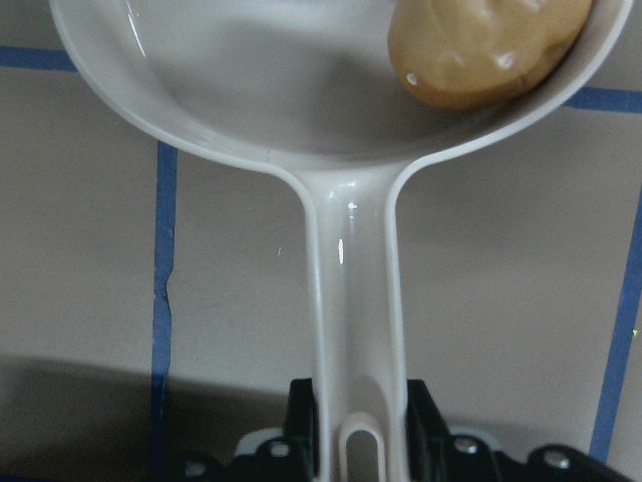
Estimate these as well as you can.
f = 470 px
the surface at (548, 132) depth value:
22.6 cm
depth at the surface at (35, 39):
23.5 cm
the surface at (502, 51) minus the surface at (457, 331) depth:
-7.7 cm
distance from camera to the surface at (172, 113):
21.3 cm
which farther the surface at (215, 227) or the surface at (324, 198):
The surface at (215, 227)
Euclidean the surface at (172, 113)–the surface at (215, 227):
6.1 cm
